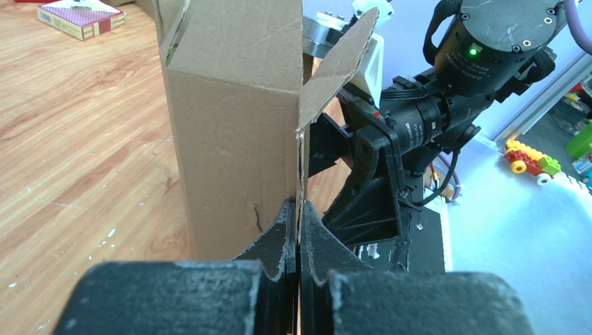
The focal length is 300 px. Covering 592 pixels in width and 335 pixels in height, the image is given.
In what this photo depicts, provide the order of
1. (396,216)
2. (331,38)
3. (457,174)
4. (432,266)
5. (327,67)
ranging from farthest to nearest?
(457,174) > (432,266) > (396,216) > (331,38) > (327,67)

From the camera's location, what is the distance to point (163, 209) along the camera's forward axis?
0.302m

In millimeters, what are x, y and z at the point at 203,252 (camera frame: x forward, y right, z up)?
(208, -68, -57)

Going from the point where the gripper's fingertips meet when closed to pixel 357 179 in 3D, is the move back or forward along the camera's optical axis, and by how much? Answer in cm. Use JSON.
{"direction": "forward", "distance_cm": 5.9}

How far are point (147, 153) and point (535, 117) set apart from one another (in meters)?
0.776

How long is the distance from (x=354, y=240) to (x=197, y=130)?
154 millimetres

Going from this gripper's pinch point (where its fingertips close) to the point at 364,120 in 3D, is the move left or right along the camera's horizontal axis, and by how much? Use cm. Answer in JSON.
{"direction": "right", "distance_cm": 4.5}

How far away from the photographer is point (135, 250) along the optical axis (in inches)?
10.43

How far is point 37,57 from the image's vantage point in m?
0.376

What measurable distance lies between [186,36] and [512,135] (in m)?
0.796

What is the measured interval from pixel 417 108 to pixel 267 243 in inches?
7.58

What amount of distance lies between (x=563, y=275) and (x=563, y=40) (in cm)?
43.8

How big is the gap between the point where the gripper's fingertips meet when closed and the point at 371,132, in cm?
7.6

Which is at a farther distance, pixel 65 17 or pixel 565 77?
pixel 565 77

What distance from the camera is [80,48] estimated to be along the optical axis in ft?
1.371

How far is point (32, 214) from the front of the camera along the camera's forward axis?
0.254 metres

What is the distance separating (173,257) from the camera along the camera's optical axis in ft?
0.897

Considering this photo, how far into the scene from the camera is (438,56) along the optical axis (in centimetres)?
22.5

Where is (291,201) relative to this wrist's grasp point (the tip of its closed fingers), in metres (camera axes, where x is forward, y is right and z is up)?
(-0.010, -0.003, 0.003)

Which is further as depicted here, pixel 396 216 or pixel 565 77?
pixel 565 77

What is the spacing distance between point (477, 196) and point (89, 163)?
1.904 feet

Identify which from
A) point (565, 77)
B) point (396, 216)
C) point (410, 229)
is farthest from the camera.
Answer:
point (565, 77)

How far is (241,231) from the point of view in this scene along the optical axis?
184 millimetres

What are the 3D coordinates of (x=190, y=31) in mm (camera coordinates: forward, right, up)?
(138, -51, 64)

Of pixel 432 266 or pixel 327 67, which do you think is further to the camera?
pixel 432 266

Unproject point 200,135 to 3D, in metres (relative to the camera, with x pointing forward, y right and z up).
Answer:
(0.154, -0.052, 0.018)

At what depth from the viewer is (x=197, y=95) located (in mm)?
142
